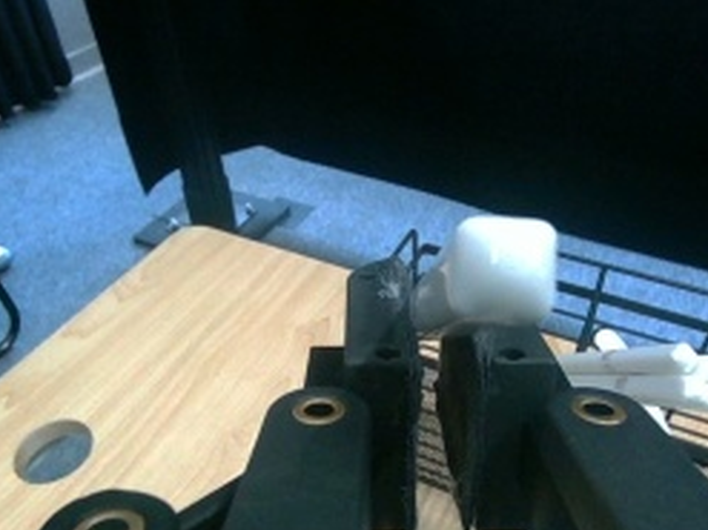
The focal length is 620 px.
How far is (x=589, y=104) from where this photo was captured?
111.6 cm

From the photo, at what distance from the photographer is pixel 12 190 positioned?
183.3cm

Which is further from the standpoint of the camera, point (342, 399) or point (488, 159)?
point (488, 159)

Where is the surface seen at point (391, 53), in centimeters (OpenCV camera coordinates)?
(7.6, -42.4, 126.7)

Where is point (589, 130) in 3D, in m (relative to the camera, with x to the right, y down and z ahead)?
(0.431, -0.246, 1.143)

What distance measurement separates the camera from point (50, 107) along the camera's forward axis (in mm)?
2249

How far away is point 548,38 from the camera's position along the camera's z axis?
1.09 metres

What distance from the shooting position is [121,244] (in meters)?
1.61

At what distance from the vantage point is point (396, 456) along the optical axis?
8.0 centimetres

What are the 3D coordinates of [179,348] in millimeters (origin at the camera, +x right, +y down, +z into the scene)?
(-134, 64, 477)

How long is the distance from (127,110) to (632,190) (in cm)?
107.6

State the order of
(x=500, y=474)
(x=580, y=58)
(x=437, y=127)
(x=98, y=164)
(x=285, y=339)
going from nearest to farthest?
(x=500, y=474) < (x=285, y=339) < (x=580, y=58) < (x=437, y=127) < (x=98, y=164)

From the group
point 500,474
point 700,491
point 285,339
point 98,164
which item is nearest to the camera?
point 700,491

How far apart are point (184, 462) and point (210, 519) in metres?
0.36

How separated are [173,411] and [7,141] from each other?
1992 mm

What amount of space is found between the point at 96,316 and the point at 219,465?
187 mm

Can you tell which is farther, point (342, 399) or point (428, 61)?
point (428, 61)

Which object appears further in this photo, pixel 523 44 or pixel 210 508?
pixel 523 44

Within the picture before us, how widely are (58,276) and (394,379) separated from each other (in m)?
1.61

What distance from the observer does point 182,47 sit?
1.34 metres

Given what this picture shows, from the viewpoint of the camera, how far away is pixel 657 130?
1081mm

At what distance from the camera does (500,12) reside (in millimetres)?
1110

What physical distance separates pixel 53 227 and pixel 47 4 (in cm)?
94.6
